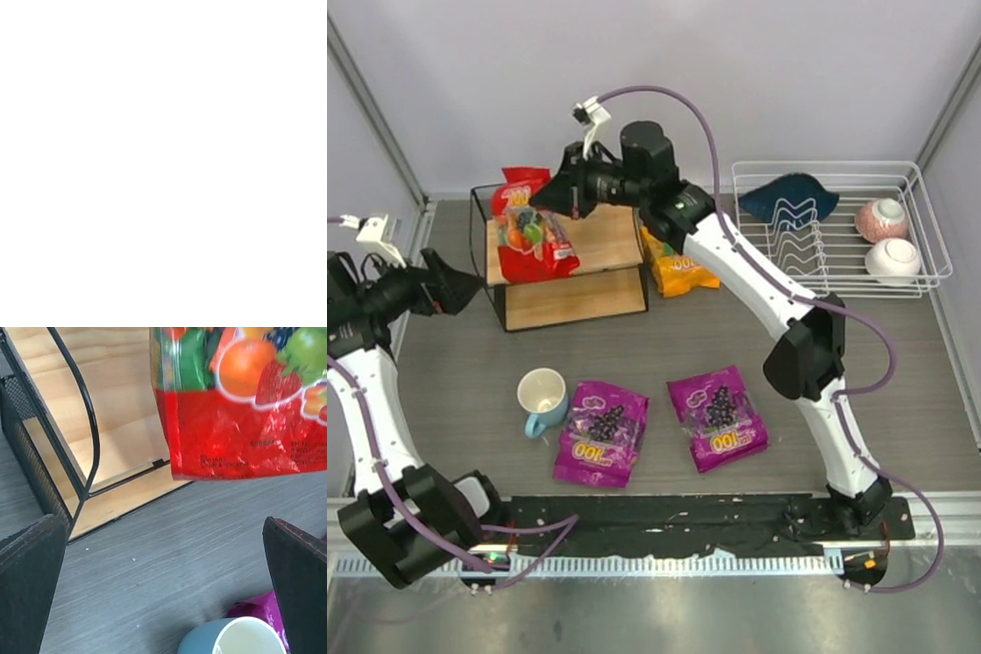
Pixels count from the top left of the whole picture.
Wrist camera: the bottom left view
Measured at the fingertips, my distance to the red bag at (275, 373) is 10.2 centimeters.
